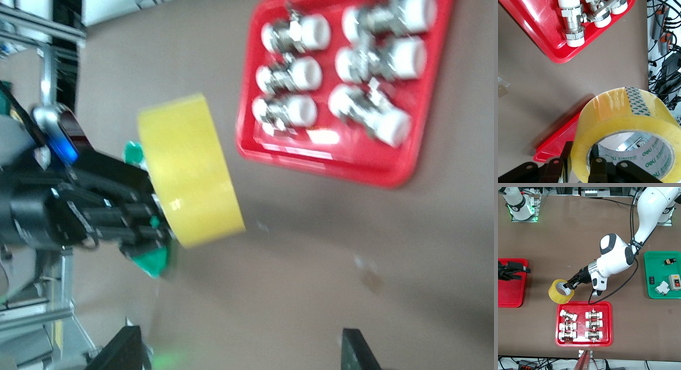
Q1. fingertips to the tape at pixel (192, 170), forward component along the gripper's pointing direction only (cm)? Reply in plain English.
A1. Looks like 9.4 cm.

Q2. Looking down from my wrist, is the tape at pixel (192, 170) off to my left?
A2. yes

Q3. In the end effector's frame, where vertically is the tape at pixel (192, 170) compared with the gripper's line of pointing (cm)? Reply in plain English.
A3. Go 8.0 cm up.

